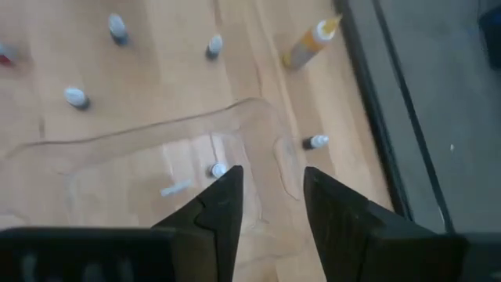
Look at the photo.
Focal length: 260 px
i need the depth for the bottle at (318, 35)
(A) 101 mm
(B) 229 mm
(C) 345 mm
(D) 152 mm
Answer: (C)
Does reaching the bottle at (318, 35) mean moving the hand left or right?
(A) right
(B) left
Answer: (A)
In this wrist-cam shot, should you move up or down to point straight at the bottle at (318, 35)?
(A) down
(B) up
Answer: (B)
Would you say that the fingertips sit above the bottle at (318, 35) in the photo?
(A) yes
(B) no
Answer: (B)
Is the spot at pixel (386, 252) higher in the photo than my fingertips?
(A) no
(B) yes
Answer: (A)
